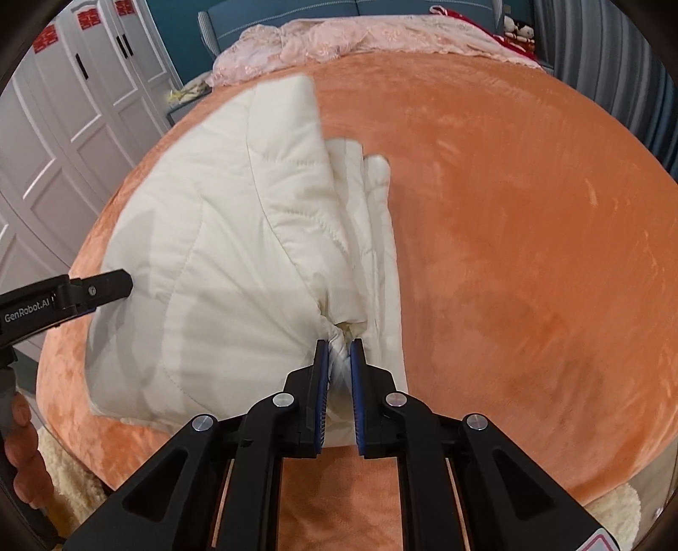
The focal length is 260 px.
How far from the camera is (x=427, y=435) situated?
59mm

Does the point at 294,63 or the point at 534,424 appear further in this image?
the point at 294,63

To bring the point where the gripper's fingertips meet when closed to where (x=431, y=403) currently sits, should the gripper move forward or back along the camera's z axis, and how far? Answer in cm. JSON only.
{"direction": "forward", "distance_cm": 2.1}

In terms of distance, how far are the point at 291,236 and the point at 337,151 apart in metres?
0.114

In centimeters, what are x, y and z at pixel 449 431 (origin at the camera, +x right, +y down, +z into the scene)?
(3.3, 4.4, 6.6)

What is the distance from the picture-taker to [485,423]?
60mm

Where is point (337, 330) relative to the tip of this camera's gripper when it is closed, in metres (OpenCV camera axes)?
(-0.002, -0.016, -0.013)

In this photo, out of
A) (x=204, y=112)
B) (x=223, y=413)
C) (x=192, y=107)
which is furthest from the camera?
(x=192, y=107)

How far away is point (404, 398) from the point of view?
0.075m

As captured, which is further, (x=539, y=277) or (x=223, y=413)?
(x=539, y=277)

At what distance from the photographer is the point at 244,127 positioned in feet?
0.498

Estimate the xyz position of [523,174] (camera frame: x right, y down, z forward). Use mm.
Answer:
(238, -142, 256)

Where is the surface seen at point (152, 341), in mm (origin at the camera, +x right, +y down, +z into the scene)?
(-105, 32, 117)

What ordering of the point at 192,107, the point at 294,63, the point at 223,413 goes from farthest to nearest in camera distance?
the point at 192,107, the point at 294,63, the point at 223,413

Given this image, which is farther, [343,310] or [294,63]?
[294,63]

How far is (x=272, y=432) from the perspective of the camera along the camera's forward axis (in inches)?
2.39

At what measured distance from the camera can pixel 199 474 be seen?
44mm

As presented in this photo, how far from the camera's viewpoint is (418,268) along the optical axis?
214 mm

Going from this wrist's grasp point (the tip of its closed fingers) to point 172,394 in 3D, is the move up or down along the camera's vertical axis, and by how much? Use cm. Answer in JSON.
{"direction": "down", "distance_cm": 2.3}

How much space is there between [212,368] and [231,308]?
0.032 m

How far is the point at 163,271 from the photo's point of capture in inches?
4.96

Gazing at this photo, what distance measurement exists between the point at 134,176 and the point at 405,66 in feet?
3.014

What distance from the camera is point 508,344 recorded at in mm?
161

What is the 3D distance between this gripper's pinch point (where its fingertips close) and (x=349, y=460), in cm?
7.6

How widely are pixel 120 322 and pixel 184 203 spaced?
90mm

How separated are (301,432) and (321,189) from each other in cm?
11.7
